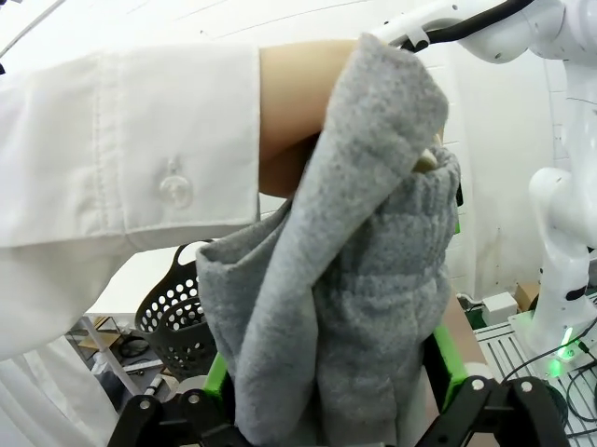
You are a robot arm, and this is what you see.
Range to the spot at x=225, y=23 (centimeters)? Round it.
144
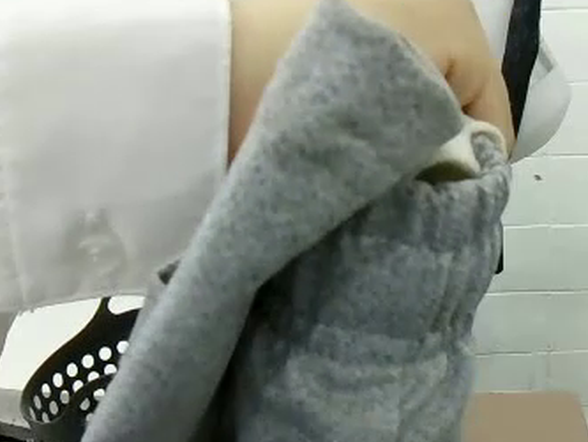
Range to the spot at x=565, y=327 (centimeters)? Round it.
162
